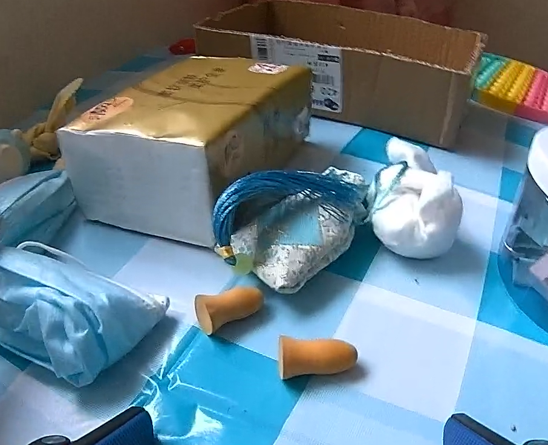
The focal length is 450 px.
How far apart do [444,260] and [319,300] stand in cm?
7.2

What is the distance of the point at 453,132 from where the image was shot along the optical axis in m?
0.307

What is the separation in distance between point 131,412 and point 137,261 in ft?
0.357

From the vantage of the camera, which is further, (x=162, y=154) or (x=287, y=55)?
(x=287, y=55)

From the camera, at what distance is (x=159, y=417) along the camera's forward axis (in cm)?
14.8

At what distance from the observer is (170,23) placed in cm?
58.5

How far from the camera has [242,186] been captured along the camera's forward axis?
0.191m

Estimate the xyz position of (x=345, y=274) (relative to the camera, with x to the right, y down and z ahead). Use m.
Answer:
(0.034, 0.024, 0.209)

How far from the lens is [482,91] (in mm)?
408

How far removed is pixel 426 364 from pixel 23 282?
0.549ft

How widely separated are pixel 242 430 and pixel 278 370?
0.029m

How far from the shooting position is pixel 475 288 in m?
0.200

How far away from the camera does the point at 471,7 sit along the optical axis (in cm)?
98.4

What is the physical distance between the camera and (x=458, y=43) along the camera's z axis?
377 millimetres

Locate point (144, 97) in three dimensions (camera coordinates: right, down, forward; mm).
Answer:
(-71, -71, 237)

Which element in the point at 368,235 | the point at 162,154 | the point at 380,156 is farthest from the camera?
the point at 380,156

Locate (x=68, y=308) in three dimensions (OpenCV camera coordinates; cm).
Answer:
(-7.5, 2.8, 14.9)

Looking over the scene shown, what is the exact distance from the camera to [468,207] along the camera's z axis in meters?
0.257

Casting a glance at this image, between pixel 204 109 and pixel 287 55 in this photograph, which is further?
pixel 287 55

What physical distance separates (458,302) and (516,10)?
3.540ft

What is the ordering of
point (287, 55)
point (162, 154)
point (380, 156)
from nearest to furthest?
point (162, 154)
point (380, 156)
point (287, 55)

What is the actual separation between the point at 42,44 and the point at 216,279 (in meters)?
0.375

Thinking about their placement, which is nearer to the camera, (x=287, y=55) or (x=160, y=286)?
(x=160, y=286)
